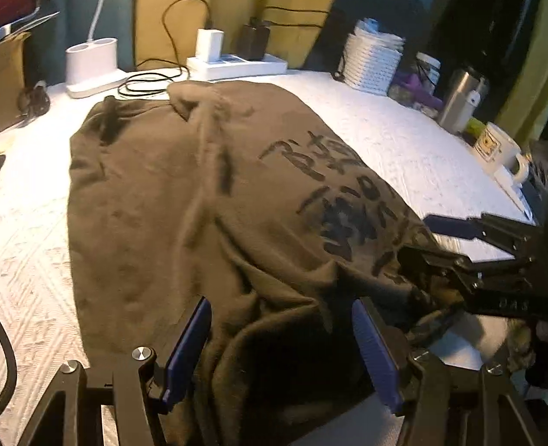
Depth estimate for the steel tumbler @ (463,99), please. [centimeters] Around 40 centimeters.
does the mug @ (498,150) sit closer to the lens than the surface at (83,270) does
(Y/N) N.
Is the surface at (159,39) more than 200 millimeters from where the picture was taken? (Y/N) Y.
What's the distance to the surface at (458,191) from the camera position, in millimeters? Around 313 millimeters.
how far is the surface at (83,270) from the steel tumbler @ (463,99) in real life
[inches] It comes to 25 inches.
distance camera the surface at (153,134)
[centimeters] 21 centimeters or so.
